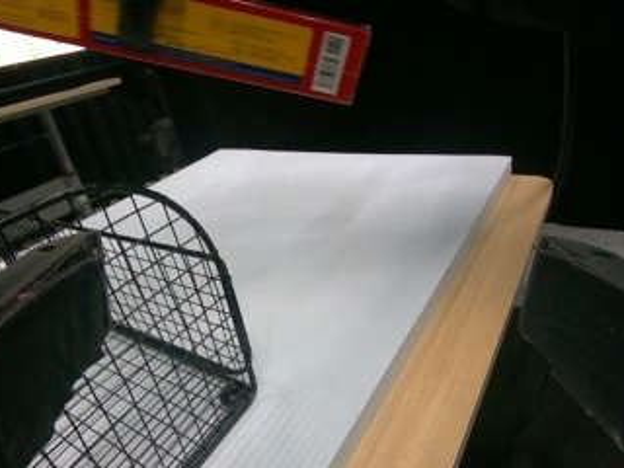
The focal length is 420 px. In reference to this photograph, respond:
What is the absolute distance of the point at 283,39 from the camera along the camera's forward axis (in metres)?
0.298

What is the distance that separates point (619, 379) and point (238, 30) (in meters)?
0.293

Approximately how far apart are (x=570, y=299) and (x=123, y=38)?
31.5cm

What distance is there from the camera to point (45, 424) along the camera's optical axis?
0.065 m

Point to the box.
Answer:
(203, 34)

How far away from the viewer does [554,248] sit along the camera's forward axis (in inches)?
3.32

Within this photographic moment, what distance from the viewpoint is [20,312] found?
0.193 feet

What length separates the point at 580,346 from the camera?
8.0 cm

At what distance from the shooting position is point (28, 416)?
0.061 m

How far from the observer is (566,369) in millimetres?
83

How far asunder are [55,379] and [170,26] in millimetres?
285

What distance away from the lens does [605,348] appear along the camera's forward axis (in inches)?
2.97

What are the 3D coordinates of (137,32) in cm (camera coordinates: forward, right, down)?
(28.7, -12.3, -14.2)

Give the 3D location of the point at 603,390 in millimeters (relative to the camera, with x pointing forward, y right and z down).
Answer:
(77, 50, 27)

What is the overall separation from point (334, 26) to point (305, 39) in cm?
2.2
